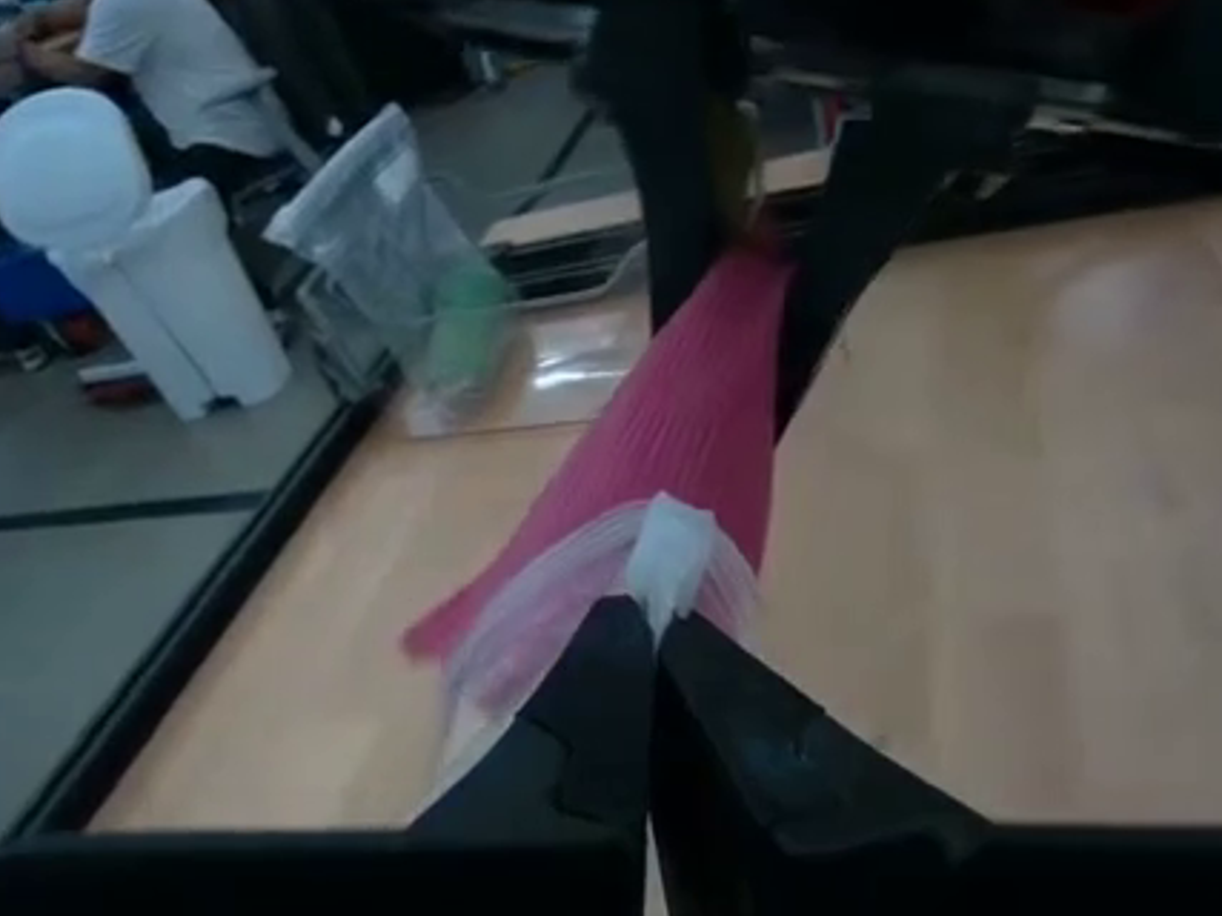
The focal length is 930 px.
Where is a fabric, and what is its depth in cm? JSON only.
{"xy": [158, 41], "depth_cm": 242.3}
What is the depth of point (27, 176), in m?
2.18
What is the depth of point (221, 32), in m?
2.51
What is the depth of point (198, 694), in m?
0.45
